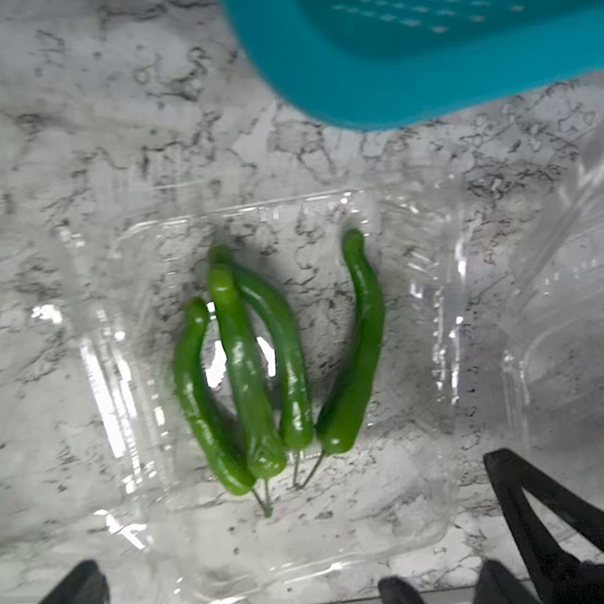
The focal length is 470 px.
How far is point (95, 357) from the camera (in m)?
0.214
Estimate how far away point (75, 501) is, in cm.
23.9
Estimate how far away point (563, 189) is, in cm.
23.5
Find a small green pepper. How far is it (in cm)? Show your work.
Pixel: (206, 422)
Opposite edges: (185, 326), (232, 493)
Apparent size = sqrt((232 - 185)^2 + (493 - 326)^2) = 173 px
Real size ≈ 8.2 cm
Distance from the camera = focal length * real size / apparent size = 470 * 8.2 / 173 = 22.3 cm
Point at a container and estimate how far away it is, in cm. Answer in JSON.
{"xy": [374, 507], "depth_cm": 28.9}
